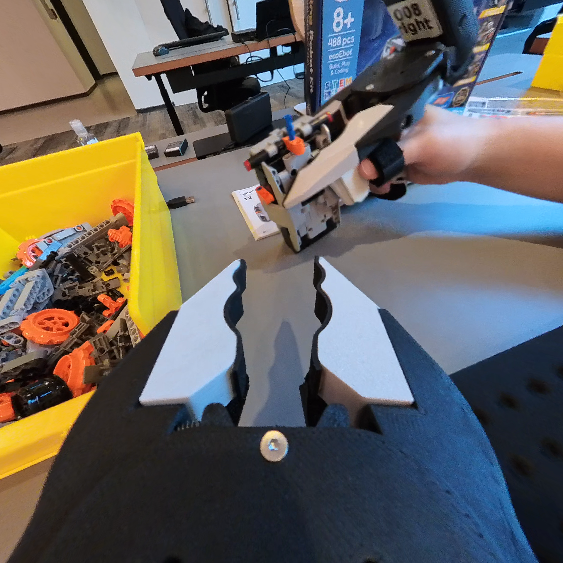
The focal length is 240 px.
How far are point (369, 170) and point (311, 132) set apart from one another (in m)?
0.054

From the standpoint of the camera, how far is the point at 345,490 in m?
0.044

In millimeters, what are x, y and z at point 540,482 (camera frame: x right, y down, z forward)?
(125, 97, 114)

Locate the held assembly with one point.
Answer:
[298, 182]

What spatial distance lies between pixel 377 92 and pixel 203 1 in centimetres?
454.7

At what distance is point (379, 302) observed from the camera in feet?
0.695

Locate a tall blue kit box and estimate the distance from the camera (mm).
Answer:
(338,52), 348 mm

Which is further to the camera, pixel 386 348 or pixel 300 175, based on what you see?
pixel 300 175

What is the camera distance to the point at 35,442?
128 millimetres

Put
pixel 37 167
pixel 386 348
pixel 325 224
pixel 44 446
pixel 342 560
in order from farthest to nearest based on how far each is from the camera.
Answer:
1. pixel 37 167
2. pixel 325 224
3. pixel 44 446
4. pixel 386 348
5. pixel 342 560

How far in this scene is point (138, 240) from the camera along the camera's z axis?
0.469ft

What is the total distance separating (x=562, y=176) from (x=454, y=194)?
10.6cm

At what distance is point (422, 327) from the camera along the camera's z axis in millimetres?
192

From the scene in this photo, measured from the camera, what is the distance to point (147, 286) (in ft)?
0.446

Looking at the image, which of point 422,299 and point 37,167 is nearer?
point 422,299

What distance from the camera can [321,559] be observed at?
1.46 inches

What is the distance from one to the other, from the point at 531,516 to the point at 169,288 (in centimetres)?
24.9

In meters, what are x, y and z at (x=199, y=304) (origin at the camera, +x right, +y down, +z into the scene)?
(-0.034, 0.009, 0.097)

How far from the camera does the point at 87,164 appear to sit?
0.282 metres

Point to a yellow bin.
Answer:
(152, 243)
